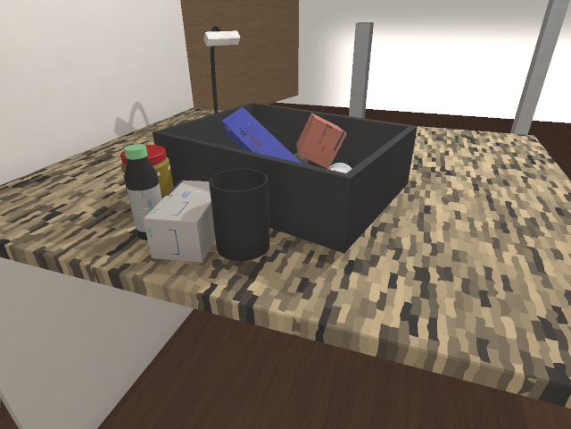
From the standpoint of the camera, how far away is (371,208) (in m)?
0.599

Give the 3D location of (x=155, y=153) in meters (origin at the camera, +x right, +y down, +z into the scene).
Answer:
(-0.212, -0.100, 0.603)

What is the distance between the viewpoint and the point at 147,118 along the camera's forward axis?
1.161 metres

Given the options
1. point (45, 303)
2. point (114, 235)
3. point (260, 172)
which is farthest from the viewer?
point (45, 303)

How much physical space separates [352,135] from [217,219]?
39.3 centimetres

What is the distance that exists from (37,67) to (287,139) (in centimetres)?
57.0

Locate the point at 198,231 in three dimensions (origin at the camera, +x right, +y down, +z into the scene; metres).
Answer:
(-0.119, 0.024, 0.503)

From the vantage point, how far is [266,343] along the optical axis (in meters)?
1.456

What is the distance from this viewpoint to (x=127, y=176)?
0.535 meters

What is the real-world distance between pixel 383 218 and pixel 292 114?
344 millimetres

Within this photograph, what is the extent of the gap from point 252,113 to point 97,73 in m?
0.431

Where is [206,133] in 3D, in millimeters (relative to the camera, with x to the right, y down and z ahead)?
(-167, -171, 781)

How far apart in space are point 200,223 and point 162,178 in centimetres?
15.5

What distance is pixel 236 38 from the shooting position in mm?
968

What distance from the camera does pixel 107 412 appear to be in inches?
47.12

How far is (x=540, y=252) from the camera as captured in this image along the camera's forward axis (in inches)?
21.40

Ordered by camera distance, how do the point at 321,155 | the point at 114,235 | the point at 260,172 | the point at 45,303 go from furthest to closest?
the point at 45,303
the point at 321,155
the point at 114,235
the point at 260,172

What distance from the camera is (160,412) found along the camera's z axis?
1.209 metres

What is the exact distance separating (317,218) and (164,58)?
933 mm

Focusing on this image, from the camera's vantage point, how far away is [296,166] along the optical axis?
52.9 centimetres

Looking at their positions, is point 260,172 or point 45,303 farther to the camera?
point 45,303

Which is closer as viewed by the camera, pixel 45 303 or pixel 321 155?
pixel 321 155

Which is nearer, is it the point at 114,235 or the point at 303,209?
the point at 303,209
